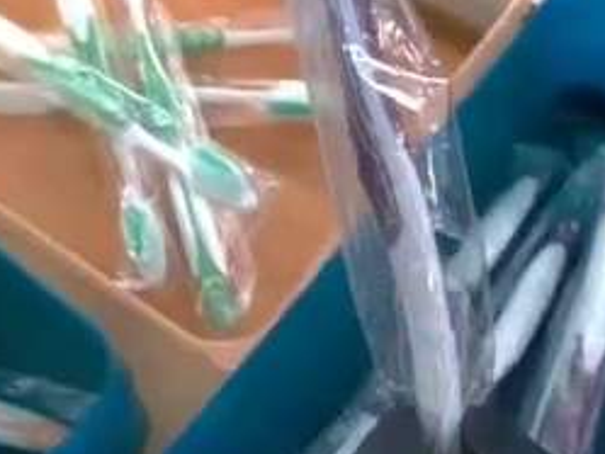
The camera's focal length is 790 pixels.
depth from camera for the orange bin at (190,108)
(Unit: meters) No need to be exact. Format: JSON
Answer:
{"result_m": 0.33}
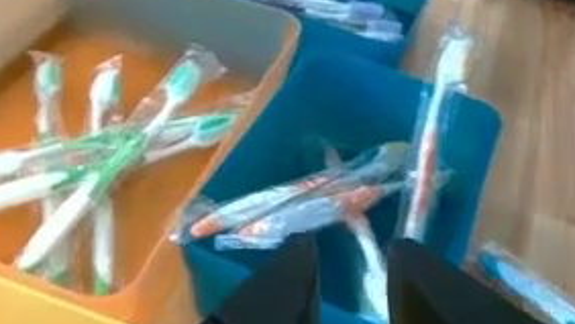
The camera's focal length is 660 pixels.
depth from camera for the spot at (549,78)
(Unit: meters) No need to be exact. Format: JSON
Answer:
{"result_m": 0.55}
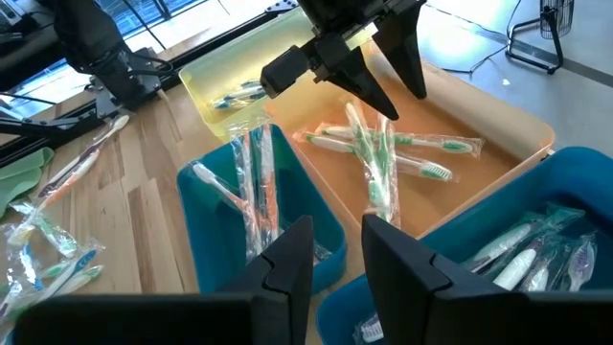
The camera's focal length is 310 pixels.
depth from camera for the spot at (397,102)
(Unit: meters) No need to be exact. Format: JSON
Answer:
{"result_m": 0.42}
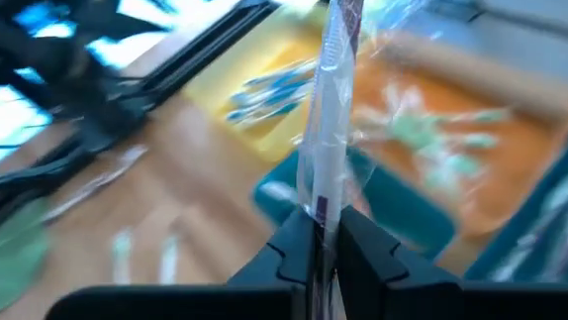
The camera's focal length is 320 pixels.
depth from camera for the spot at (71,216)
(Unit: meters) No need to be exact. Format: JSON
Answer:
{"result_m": 0.50}
